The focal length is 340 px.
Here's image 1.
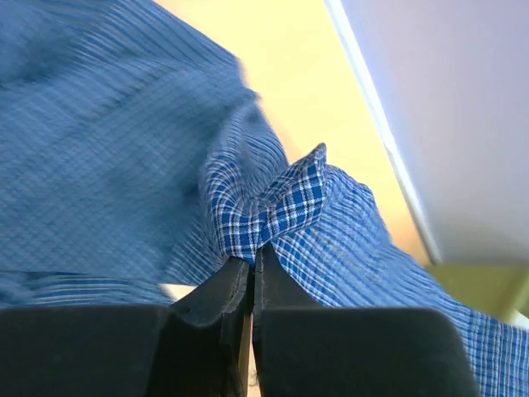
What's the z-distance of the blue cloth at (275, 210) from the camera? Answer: It's about 133 mm away.
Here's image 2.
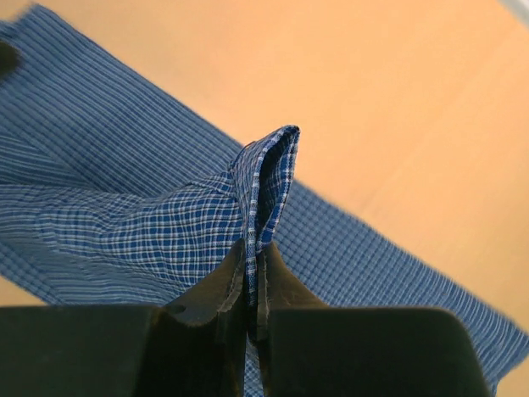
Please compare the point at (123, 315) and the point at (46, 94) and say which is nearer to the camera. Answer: Going with the point at (123, 315).
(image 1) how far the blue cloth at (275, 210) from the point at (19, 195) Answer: Approximately 242 mm.
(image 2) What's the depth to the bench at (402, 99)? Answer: About 387 mm.
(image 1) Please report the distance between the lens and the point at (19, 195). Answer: Somewhere near 268 mm.
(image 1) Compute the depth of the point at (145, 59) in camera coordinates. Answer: About 312 mm.
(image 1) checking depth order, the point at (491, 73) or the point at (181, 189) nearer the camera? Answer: I'd say the point at (181, 189).
